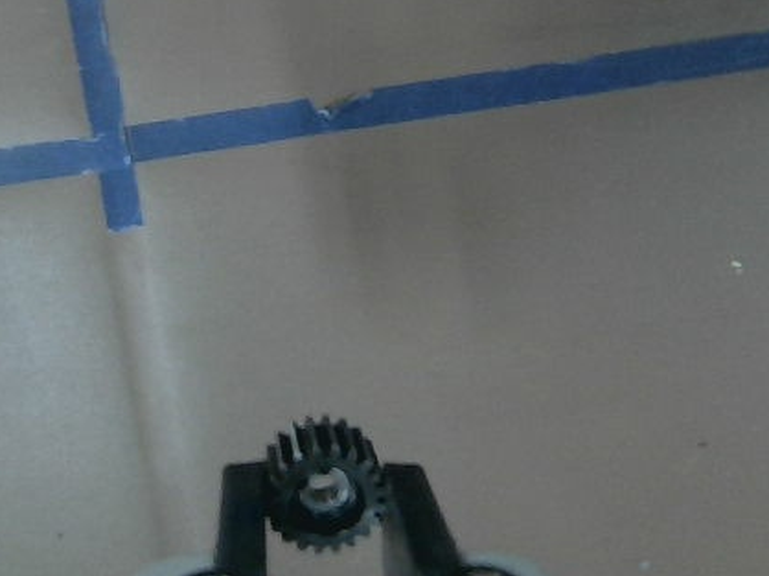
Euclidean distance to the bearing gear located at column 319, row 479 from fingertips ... 0.014m
